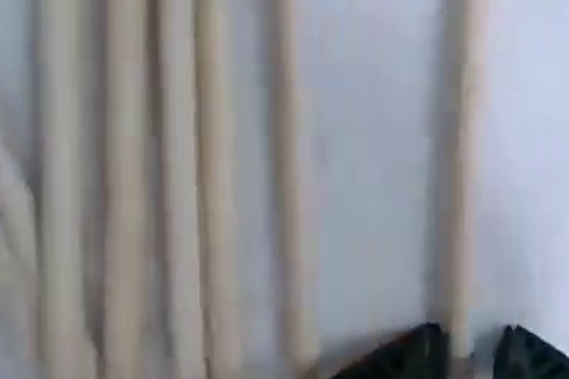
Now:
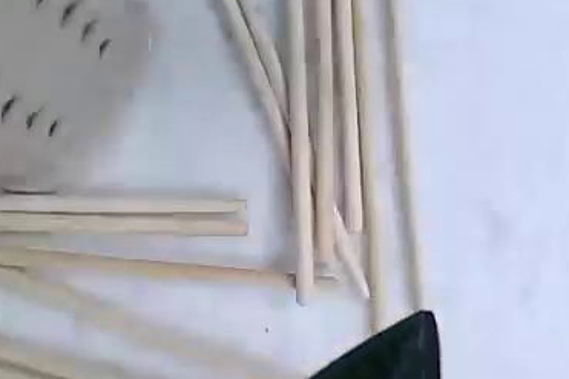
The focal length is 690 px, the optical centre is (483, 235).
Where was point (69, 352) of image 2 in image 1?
out of view
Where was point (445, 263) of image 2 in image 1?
out of view
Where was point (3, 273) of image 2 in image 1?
out of view
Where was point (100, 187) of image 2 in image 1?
out of view
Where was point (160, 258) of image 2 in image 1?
out of view
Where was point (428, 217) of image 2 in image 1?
out of view
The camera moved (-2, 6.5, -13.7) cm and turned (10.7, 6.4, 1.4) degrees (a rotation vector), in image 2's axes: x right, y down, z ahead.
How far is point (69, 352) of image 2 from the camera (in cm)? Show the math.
Same point in image 1: out of view, so can't triangulate
Depth by eye ≈ 21.7 cm
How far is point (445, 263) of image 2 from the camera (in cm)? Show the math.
Same point in image 1: out of view, so can't triangulate
Depth by eye ≈ 24.8 cm
